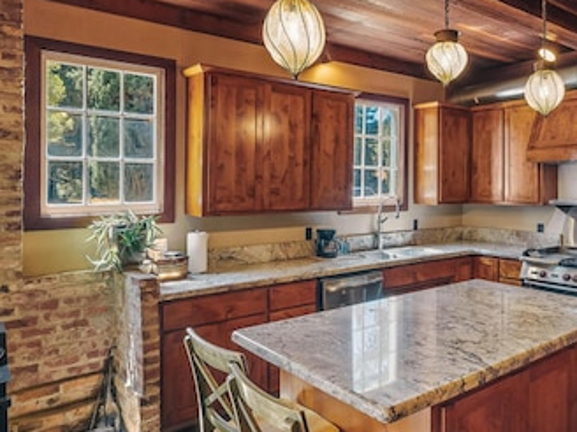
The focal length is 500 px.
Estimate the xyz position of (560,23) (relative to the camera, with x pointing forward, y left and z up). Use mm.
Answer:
(3337, -1973, 1401)

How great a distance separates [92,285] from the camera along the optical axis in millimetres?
3382

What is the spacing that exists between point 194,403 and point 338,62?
3028mm

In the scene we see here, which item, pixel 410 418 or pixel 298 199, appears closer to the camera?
pixel 410 418

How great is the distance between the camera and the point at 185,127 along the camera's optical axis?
381cm

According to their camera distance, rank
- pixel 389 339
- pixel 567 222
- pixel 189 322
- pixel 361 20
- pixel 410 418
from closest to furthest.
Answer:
1. pixel 410 418
2. pixel 389 339
3. pixel 189 322
4. pixel 361 20
5. pixel 567 222

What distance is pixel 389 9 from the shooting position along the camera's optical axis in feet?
11.3

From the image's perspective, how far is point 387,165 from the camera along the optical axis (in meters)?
5.07

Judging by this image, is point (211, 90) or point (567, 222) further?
point (567, 222)

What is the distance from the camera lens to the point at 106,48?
3484 mm

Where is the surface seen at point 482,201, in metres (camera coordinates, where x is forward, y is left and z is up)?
(4.95, -2.02, 0.16)

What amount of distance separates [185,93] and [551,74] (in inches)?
98.9

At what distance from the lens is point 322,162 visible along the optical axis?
4.12 m

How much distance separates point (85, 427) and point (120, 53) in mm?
2407

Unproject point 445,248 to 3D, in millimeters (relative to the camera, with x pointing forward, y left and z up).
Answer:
(4786, -1561, -315)

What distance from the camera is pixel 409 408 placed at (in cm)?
139

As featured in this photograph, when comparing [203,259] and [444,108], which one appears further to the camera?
[444,108]

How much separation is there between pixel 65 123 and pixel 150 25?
34.7 inches

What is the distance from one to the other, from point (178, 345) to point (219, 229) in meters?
1.11

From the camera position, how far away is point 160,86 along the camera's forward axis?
372cm

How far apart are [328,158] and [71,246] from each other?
1.95 metres

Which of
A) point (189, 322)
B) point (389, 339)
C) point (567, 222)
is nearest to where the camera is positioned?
point (389, 339)

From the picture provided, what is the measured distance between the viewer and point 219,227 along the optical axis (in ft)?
13.1
